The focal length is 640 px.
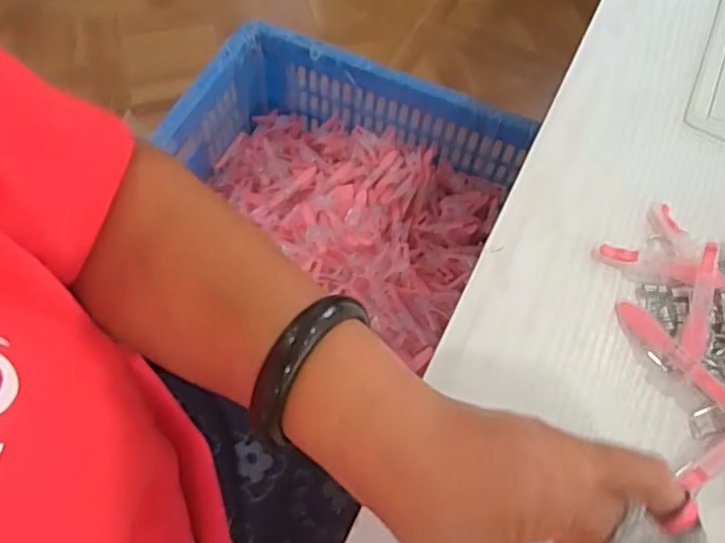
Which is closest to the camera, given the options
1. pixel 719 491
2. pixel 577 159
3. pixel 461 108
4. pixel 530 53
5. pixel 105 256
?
pixel 105 256

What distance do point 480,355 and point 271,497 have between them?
0.645 feet

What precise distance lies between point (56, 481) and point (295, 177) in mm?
714

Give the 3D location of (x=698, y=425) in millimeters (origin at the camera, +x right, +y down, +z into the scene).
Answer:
(188, 84, 359)

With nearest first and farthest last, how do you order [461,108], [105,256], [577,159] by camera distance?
1. [105,256]
2. [577,159]
3. [461,108]

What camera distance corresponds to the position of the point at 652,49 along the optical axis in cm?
48.4

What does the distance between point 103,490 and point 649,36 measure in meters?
0.484

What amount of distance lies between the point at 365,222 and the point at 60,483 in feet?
2.054

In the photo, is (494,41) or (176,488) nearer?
(176,488)

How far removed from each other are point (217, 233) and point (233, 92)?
2.265ft

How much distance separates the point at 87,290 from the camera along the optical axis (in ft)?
1.012

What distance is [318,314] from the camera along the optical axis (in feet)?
0.951

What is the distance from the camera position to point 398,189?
91.5cm

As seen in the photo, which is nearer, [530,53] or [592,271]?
[592,271]

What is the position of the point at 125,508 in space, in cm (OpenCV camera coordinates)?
(-9.6, 9.5, 29.6)

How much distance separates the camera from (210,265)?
0.296m

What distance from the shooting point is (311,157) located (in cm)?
98.8

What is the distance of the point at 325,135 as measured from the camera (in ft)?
3.269

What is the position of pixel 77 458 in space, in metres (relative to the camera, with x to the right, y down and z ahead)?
(-0.107, 0.068, 0.271)

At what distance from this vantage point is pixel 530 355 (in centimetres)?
37.6

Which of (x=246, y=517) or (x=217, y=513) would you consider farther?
(x=246, y=517)

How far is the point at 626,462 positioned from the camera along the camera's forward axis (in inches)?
9.95
